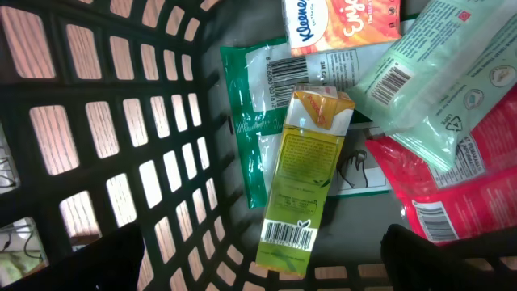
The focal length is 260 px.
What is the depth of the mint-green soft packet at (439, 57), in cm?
16.6
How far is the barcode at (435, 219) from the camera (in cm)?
20.0
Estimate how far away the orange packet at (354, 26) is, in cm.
16.5
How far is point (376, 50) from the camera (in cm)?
19.2
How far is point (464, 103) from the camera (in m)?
0.153
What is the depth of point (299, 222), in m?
0.178
